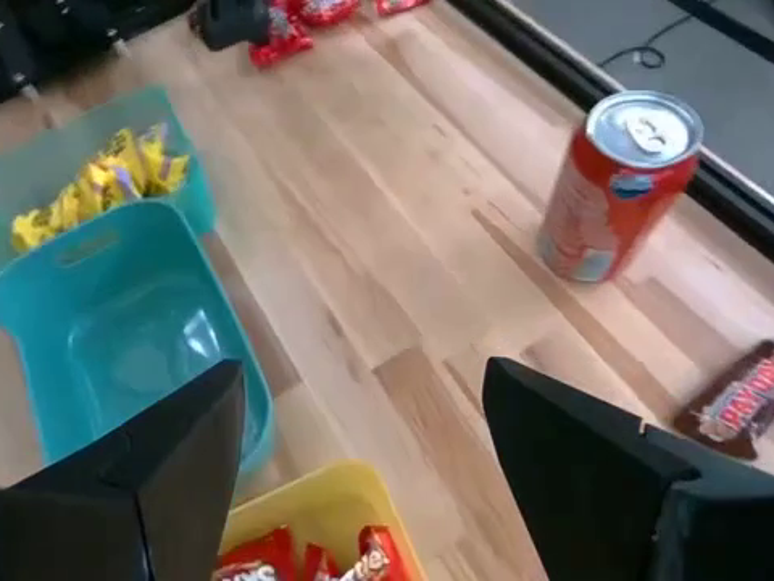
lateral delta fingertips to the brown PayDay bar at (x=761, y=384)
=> About 9.9 inches to the right, I think.
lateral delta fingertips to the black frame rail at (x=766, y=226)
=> About 11.6 inches to the right, I think.
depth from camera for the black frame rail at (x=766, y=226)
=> I'd estimate 14.1 inches.
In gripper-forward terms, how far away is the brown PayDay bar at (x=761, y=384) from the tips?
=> About 6.8 inches.
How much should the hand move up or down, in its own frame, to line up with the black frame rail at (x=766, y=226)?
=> The gripper should go 1.2 inches down.
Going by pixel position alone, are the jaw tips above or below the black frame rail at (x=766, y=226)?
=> In the image, the jaw tips are below the black frame rail at (x=766, y=226).
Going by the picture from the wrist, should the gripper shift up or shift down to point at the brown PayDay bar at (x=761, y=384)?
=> Looks like down.
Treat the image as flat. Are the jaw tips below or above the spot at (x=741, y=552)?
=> The jaw tips appear above the spot at (x=741, y=552) in the image.
